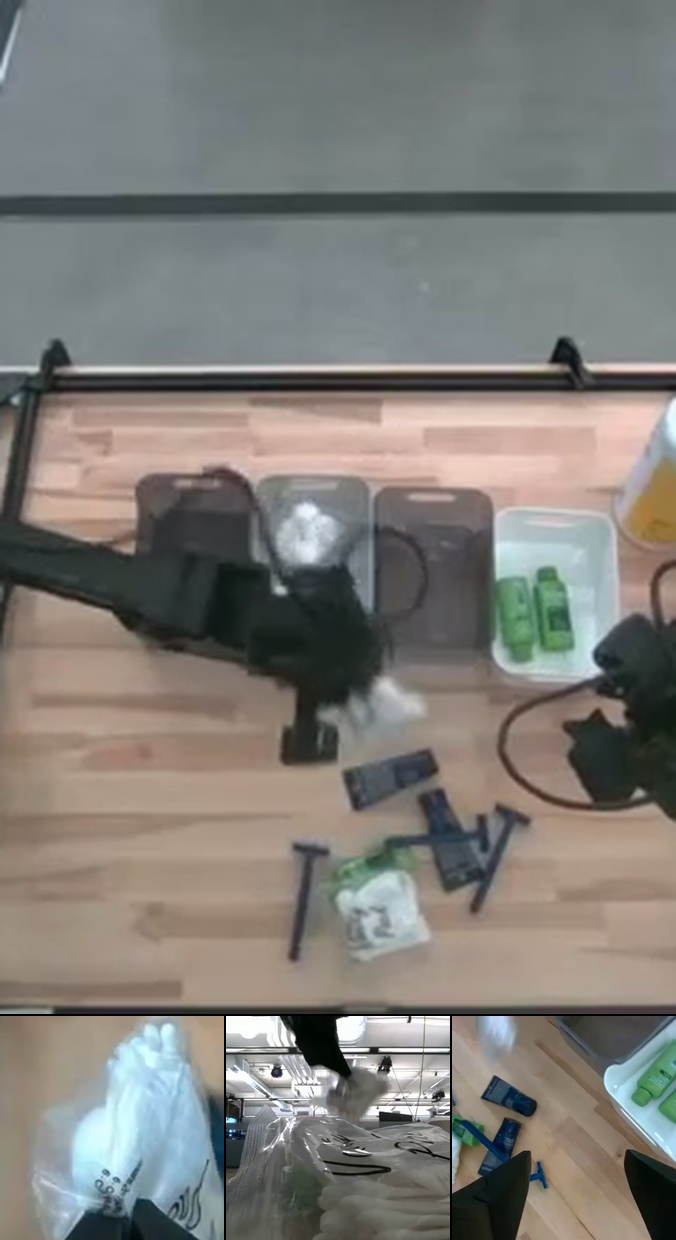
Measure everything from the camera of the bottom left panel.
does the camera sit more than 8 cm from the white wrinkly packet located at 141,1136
yes

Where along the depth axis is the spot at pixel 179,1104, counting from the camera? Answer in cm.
The depth is 12.9 cm.

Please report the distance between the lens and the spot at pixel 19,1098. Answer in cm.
About 27.0 cm.

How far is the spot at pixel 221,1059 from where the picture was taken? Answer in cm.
Approximately 28.5 cm.

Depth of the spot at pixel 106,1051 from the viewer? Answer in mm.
The camera is 282 mm from the spot at pixel 106,1051.

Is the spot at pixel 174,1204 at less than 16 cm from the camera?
yes

